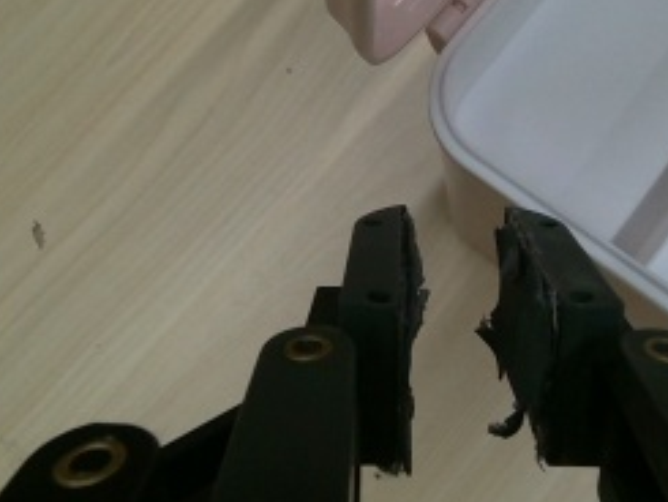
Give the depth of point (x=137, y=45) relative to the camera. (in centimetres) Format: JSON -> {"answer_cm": 34.3}
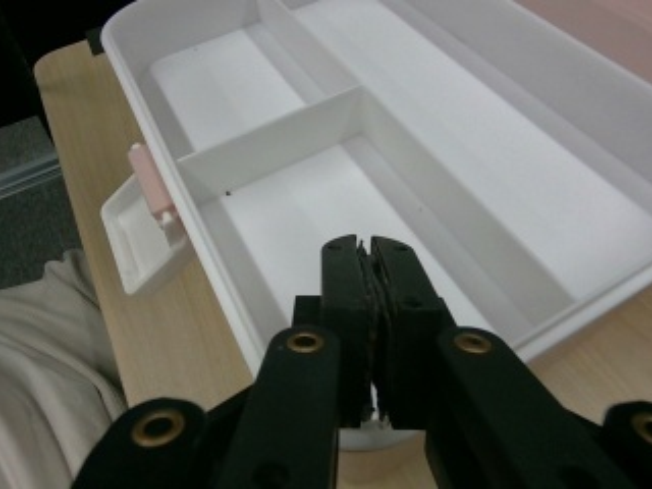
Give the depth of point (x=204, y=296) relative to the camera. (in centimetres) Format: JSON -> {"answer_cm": 26.7}
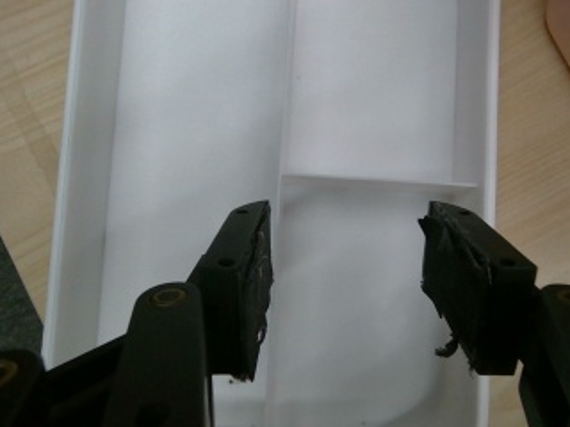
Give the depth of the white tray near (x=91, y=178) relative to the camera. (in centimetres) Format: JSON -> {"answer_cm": 16.2}
